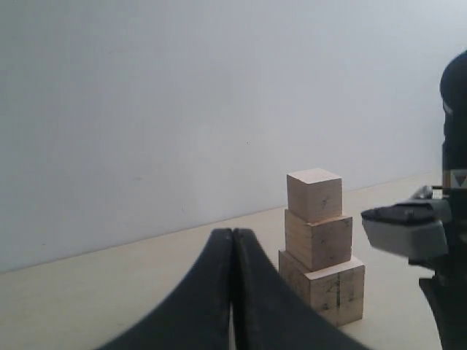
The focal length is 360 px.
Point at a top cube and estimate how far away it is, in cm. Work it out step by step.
Location: (315, 189)
Opposite edges: (287, 195), (341, 195)
Size in the image = 341 - 287 = 54 px
Actual size ≈ 6.7 cm
Depth = focal length · actual size / size in the image = 360 · 6.7 / 54 = 44.7 cm
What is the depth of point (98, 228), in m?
0.685
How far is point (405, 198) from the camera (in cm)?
85.1
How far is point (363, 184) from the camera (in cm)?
94.0
